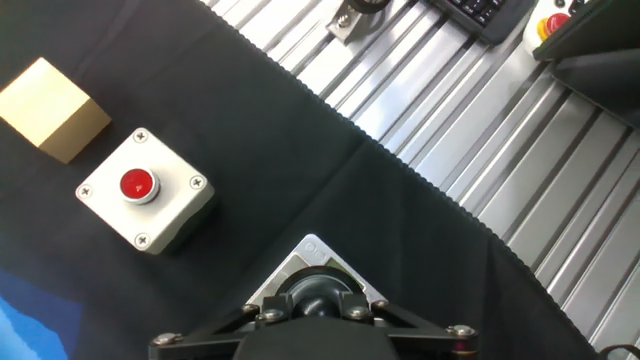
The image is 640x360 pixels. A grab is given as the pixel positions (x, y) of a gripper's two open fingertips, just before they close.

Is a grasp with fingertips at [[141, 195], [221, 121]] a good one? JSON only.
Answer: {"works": false, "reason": "finger_hits_object"}

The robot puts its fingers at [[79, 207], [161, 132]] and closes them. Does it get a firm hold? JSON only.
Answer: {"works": true}

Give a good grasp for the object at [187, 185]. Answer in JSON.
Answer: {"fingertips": [[106, 232], [192, 156]]}

